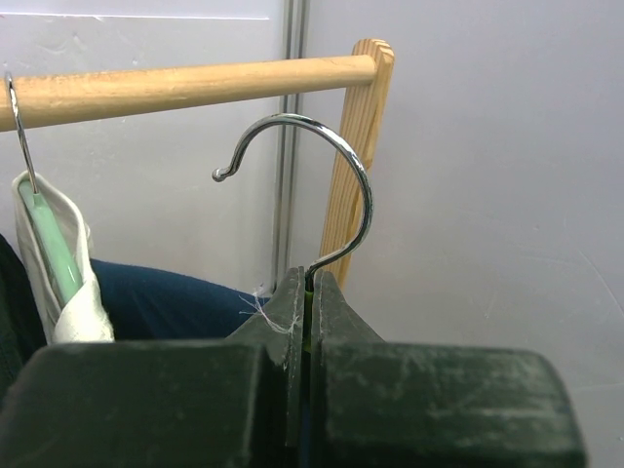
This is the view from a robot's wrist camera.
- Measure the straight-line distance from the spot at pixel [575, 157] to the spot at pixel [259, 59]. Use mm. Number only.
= 472
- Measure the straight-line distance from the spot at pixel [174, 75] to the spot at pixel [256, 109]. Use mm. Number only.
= 415
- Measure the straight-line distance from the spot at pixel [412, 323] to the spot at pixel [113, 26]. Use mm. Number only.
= 646
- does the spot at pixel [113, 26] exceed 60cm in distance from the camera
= no
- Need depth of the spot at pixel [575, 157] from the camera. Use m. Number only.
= 0.452
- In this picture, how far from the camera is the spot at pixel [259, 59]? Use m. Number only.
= 0.615
